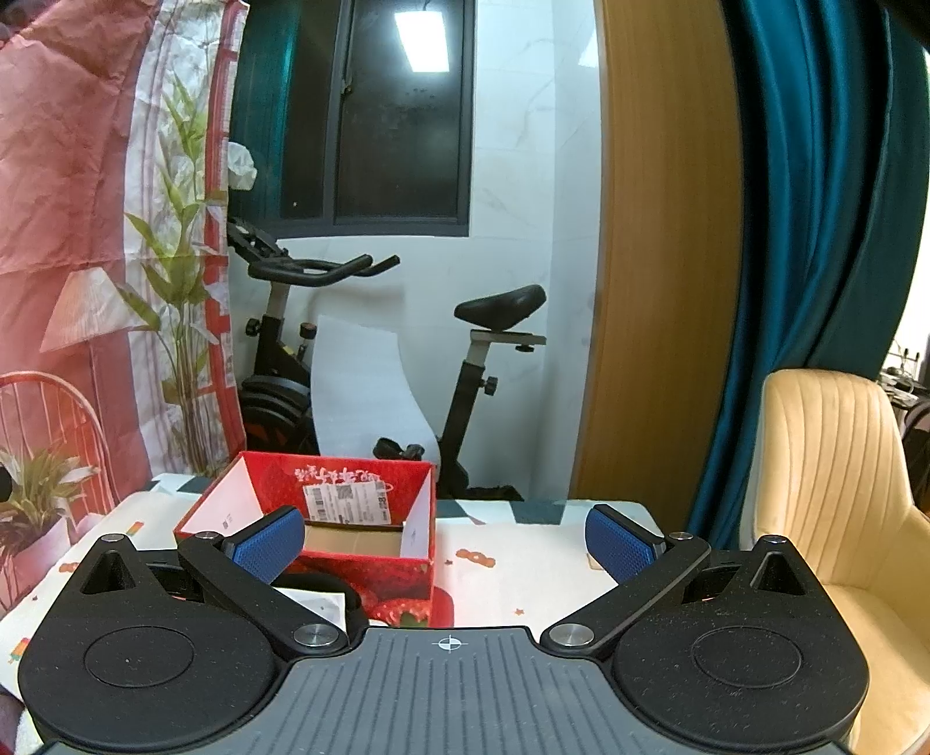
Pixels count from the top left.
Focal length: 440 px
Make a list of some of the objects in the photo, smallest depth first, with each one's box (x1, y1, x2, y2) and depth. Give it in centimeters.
red cardboard box: [174, 451, 436, 620], 41.4 cm
black exercise bike: [227, 218, 546, 501], 117.2 cm
window: [230, 0, 474, 237], 129.5 cm
teal curtain: [230, 0, 302, 221], 132.6 cm

